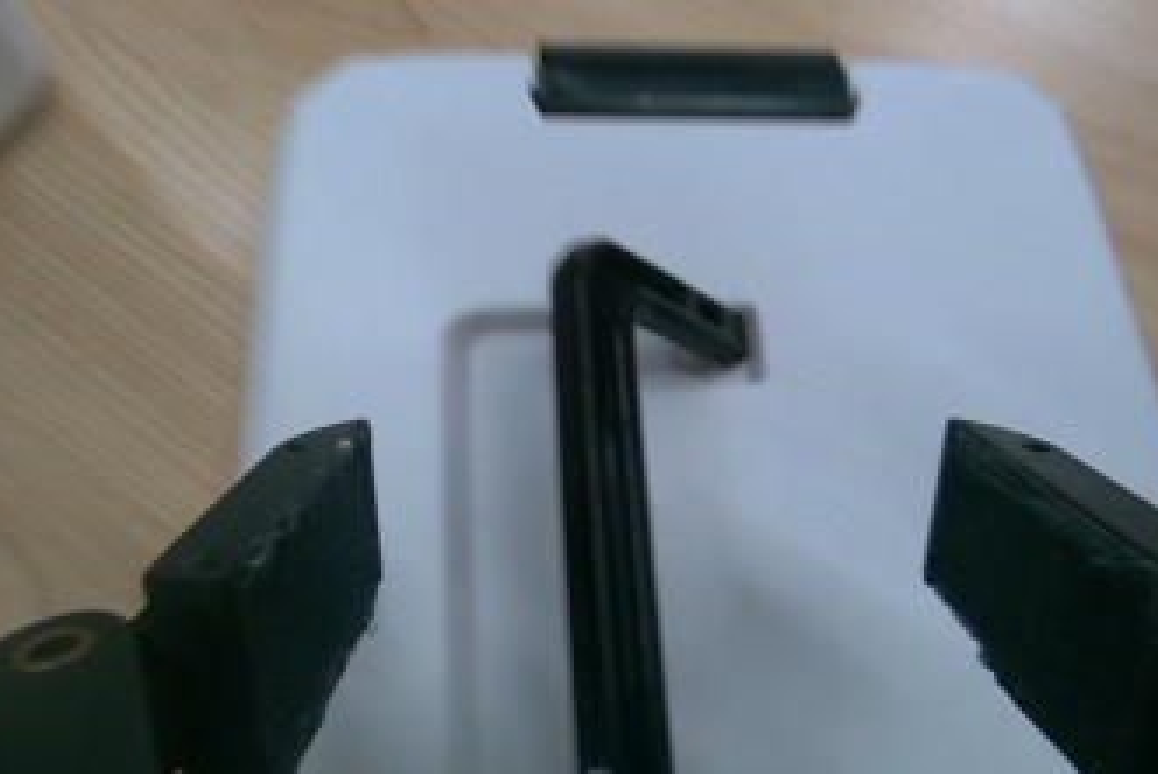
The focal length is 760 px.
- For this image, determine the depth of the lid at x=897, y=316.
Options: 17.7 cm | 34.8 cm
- 17.7 cm
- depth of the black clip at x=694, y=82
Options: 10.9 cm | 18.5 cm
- 18.5 cm
